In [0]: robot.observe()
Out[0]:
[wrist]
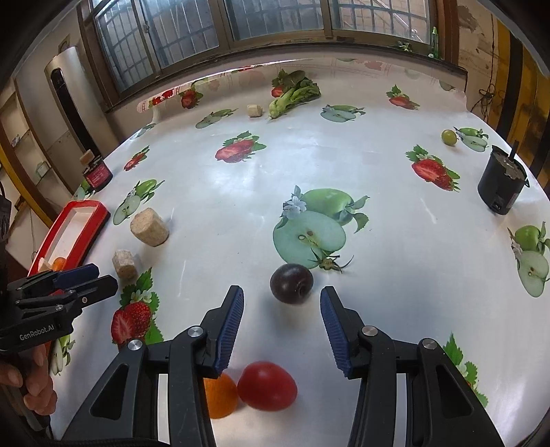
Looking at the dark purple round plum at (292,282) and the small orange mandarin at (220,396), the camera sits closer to the small orange mandarin.
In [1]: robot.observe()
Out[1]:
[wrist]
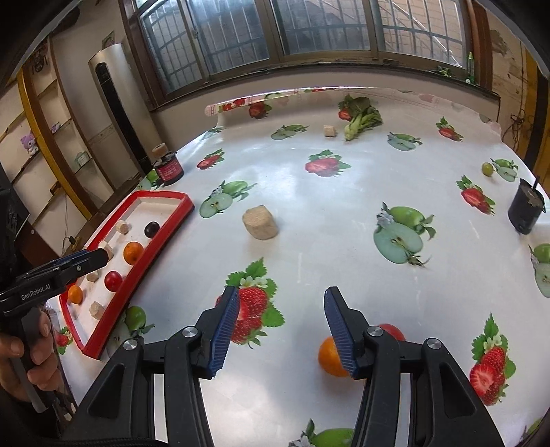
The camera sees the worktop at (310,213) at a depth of 27cm.
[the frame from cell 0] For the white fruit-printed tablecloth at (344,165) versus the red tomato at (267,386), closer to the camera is the red tomato.
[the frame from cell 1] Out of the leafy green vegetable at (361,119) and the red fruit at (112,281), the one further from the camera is the leafy green vegetable.
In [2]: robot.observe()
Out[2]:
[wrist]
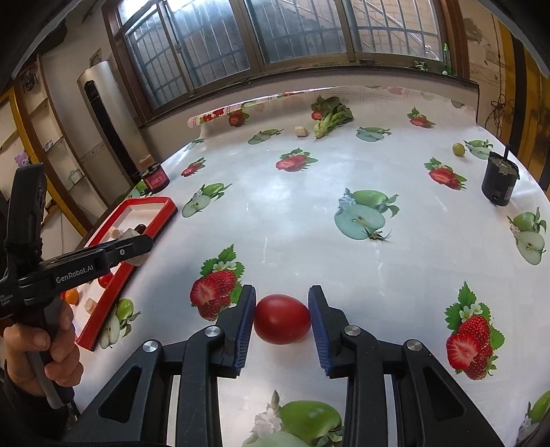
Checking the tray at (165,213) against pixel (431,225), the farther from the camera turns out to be the tray at (165,213).
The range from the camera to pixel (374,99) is 43cm.
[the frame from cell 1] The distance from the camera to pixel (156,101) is 149cm.
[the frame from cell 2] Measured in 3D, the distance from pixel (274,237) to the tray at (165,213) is 21cm.
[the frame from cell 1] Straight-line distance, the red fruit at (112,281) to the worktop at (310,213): 30cm.
